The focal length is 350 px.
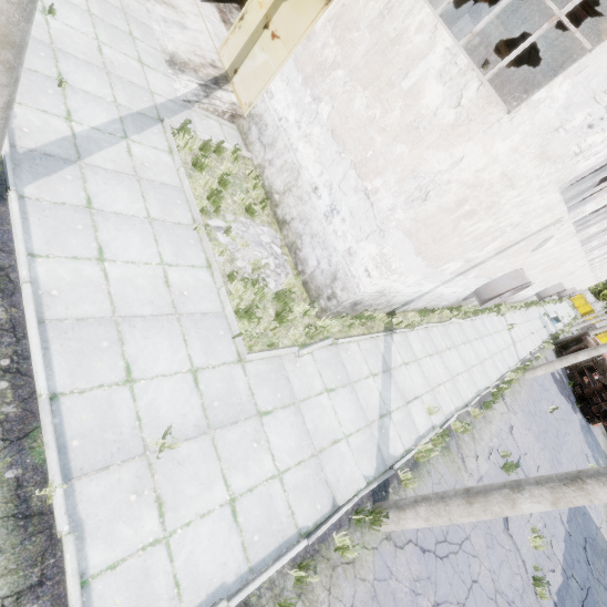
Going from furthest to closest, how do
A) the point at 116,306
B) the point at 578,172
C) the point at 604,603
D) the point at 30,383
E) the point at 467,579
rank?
1. the point at 604,603
2. the point at 467,579
3. the point at 578,172
4. the point at 116,306
5. the point at 30,383

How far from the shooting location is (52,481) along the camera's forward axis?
3.78m

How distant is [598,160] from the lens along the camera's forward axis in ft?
19.6

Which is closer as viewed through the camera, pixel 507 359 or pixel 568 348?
pixel 507 359

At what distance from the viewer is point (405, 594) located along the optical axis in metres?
6.62

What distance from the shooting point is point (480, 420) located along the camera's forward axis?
503 inches

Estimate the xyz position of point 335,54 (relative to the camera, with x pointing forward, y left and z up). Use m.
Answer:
(8.30, -0.75, 5.88)

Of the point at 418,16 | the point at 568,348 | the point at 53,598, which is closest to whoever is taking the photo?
the point at 53,598

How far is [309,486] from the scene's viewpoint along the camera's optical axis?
626 centimetres

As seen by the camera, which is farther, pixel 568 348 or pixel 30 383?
pixel 568 348

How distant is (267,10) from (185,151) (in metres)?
5.02

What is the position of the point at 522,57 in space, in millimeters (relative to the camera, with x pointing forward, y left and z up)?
(29308, -18232, 20564)

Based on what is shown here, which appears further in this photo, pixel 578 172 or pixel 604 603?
pixel 604 603

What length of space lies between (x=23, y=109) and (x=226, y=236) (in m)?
3.97

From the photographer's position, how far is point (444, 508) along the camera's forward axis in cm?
607

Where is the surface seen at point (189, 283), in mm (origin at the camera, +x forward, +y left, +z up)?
(6548, 2100, 386)

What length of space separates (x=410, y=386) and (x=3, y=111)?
33.3ft

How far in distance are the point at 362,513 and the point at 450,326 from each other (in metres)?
10.5

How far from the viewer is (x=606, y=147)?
559cm

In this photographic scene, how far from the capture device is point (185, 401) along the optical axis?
17.7ft

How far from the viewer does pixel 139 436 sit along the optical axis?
4725mm

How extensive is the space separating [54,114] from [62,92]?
718 mm

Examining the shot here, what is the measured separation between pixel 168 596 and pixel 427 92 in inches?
354
